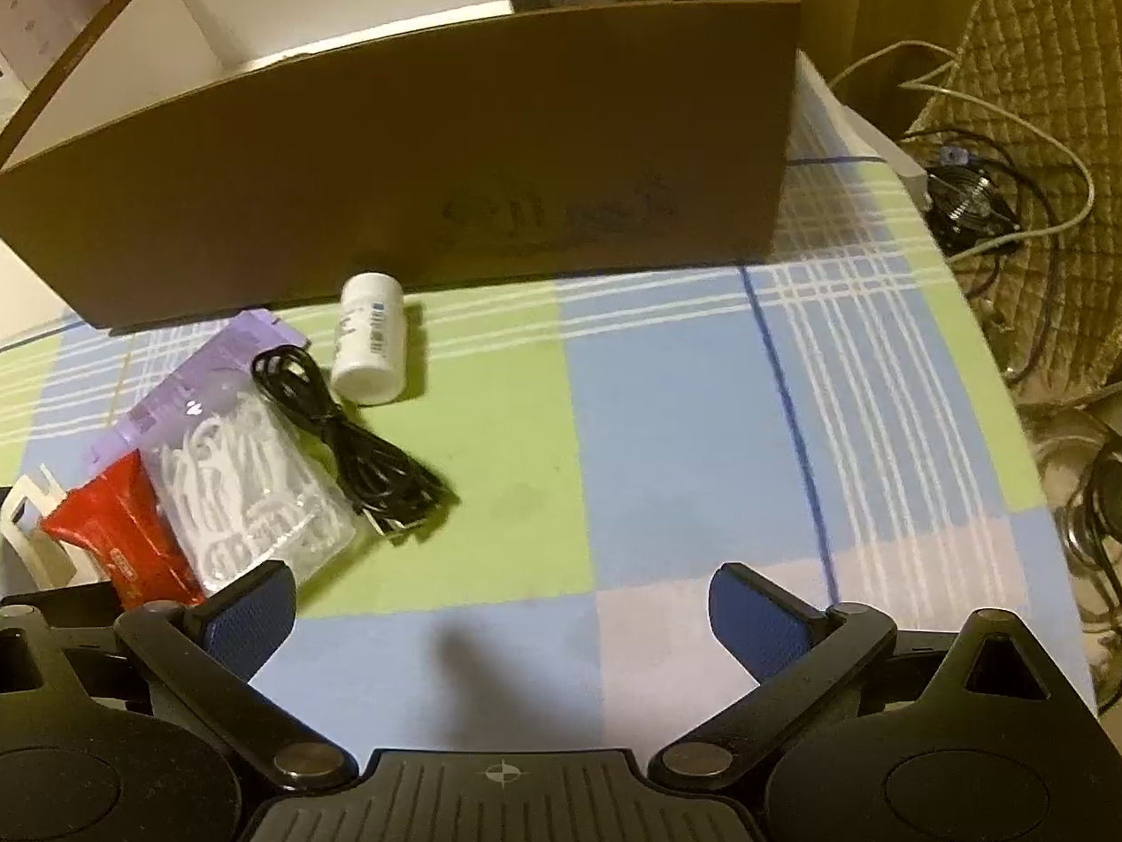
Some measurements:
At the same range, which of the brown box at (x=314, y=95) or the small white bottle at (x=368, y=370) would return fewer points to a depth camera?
the small white bottle
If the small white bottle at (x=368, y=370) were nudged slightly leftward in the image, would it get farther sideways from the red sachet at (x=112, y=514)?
no
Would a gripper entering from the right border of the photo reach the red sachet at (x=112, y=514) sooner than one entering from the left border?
no
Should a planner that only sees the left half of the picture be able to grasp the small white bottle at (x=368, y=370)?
yes
